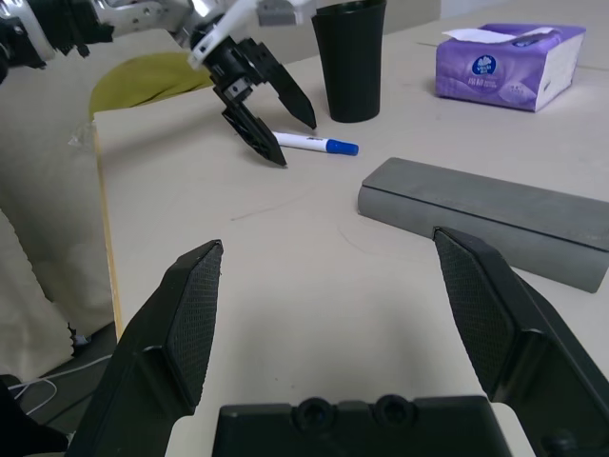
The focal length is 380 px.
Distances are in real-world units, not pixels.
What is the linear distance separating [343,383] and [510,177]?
0.23 meters

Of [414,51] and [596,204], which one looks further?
[414,51]

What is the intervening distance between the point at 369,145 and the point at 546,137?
0.541 ft

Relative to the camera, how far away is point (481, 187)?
0.836ft

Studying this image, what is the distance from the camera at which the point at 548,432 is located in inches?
2.99

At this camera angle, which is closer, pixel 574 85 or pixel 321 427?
pixel 321 427

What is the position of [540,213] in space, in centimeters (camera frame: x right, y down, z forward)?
(14.5, -0.9, 22.4)

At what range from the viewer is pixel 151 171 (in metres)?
0.42

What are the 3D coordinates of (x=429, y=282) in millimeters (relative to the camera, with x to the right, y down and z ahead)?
(81, 34, 234)

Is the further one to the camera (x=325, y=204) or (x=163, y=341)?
(x=325, y=204)

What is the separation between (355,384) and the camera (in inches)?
7.43

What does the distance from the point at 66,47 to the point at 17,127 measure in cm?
84.8

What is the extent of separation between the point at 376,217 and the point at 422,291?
0.261 feet

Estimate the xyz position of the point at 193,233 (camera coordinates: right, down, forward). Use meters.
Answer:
(-0.089, 0.005, 0.313)

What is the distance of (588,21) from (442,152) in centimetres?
53.8

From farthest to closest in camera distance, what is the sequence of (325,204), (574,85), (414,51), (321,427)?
(414,51)
(574,85)
(325,204)
(321,427)

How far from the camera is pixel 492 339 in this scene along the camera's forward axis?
0.09m

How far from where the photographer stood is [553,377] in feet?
0.24

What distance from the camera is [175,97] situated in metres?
0.65

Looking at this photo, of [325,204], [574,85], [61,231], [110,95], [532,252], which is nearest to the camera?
[532,252]

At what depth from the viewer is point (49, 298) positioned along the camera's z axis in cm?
118.9

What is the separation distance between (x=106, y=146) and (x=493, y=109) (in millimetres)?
490

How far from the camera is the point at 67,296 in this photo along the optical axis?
1218 millimetres
